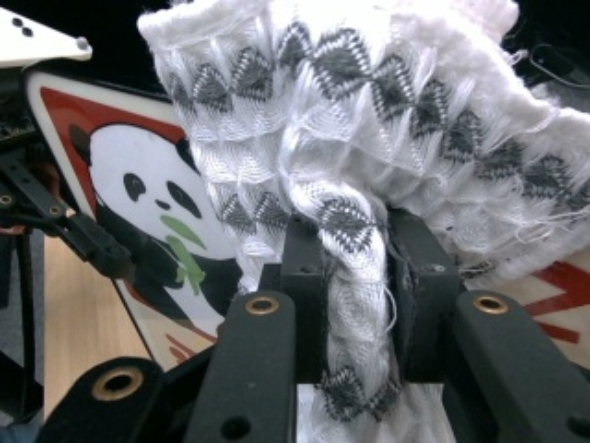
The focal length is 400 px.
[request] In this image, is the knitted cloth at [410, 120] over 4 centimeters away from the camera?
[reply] yep
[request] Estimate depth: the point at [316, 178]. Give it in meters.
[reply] From the lens, the point at [316, 178] is about 0.085 meters away.
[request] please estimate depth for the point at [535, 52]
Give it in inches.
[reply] In this image, the depth of the point at [535, 52] is roughly 54.7 inches.
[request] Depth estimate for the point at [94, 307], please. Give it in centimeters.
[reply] The point at [94, 307] sits 45.1 centimeters from the camera.
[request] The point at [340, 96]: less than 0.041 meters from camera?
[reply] nope
